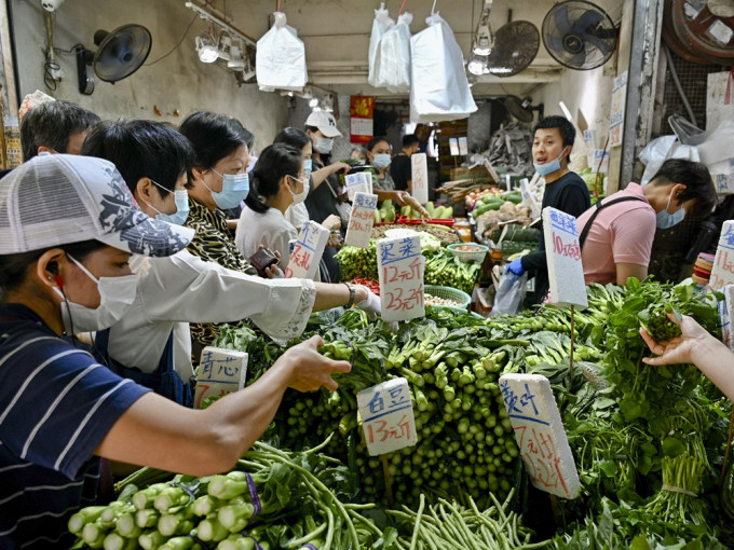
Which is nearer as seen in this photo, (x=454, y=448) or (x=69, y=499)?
(x=69, y=499)

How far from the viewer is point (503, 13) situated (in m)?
8.19

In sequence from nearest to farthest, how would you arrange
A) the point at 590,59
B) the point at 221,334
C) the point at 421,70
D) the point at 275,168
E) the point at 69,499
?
1. the point at 69,499
2. the point at 221,334
3. the point at 275,168
4. the point at 421,70
5. the point at 590,59

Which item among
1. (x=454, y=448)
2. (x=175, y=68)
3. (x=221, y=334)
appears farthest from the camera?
(x=175, y=68)

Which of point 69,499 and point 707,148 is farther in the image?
point 707,148

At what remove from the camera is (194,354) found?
2.66m

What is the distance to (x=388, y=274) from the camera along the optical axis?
1.99 meters

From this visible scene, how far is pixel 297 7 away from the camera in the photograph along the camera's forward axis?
8648 mm

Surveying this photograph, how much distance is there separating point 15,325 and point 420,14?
29.1ft

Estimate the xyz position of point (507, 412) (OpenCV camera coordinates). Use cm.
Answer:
(49, 48, 162)

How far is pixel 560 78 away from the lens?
31.9 ft

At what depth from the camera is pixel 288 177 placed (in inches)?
127

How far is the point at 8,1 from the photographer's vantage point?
15.2 ft

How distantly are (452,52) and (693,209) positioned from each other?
2471 millimetres

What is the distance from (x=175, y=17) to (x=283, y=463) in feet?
28.2

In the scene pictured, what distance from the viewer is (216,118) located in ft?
8.29

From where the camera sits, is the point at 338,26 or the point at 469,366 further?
the point at 338,26

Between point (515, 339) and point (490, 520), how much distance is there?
2.60 ft

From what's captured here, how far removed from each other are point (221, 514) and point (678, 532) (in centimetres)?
122

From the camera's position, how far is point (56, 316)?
3.70ft

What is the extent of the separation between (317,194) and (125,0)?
4114 mm

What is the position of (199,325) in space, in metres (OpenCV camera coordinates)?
(-0.86, 0.26, 2.40)

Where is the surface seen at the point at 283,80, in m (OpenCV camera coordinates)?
(-0.85, -1.99, 4.79)
